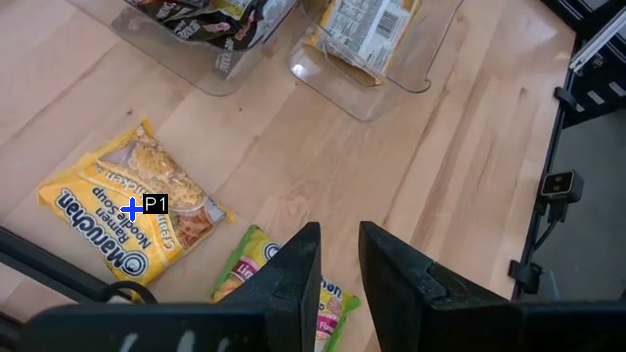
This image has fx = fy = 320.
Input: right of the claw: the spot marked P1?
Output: no
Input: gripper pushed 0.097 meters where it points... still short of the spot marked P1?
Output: yes
